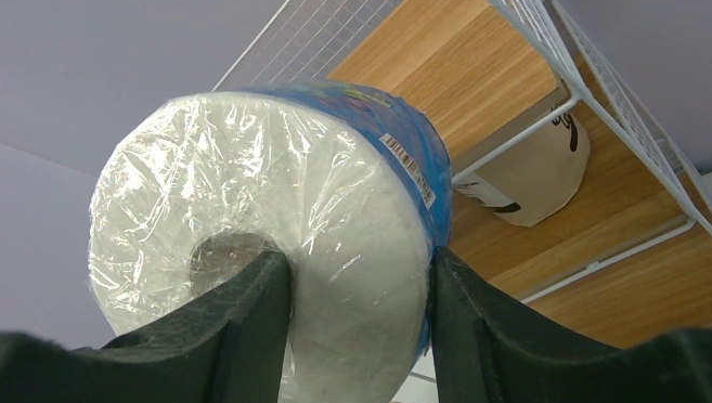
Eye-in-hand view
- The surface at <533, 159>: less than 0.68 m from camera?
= yes
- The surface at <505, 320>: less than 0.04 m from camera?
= no
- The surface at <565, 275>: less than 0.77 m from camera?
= yes
